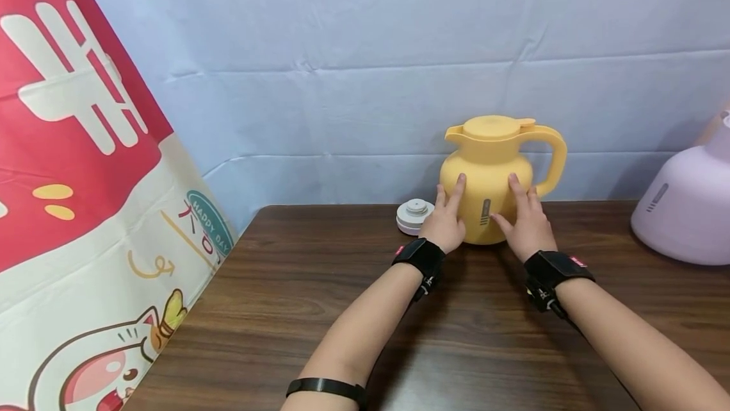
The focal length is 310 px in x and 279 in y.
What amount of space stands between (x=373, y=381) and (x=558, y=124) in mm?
582

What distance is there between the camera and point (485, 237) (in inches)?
22.40

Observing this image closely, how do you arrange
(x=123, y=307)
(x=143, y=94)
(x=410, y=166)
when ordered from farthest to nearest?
(x=410, y=166)
(x=143, y=94)
(x=123, y=307)

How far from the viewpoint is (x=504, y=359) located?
431 millimetres

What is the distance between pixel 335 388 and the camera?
294mm

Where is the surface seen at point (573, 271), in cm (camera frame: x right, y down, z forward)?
(26.4, 9.3, 38.6)

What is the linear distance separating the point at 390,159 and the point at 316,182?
0.20 m

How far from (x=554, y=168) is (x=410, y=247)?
0.29 meters

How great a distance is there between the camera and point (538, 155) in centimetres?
61.2

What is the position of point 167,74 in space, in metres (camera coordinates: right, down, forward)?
(-0.366, -0.270, 0.571)

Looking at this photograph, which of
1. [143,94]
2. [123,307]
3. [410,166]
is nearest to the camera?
[123,307]

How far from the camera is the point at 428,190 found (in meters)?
0.70

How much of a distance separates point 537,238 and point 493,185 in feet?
0.39

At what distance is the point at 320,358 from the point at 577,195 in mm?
660

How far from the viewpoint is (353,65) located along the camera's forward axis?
53.2cm

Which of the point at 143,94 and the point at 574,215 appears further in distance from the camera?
the point at 574,215

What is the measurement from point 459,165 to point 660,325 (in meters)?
0.38

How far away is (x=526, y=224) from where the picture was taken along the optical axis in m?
0.46

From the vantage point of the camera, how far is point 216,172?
28.53 inches

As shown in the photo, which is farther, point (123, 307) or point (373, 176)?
point (373, 176)

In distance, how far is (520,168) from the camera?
0.50m

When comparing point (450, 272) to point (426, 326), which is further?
point (450, 272)

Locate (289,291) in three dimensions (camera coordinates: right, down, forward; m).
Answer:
(-0.146, 0.185, 0.592)
